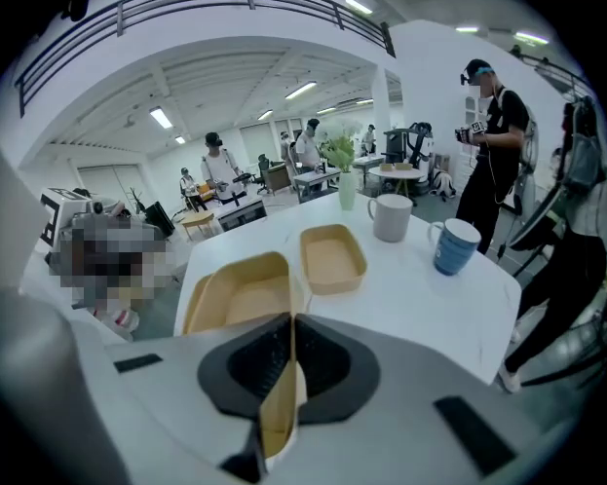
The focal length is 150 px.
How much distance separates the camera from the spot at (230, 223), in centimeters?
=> about 171.3 cm
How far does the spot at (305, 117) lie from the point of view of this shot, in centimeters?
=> about 432.1 cm
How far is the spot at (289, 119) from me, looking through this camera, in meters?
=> about 4.228 m
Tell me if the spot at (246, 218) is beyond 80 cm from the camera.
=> yes
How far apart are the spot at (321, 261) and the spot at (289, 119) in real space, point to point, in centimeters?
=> about 586.1 cm
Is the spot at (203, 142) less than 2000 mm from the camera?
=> no
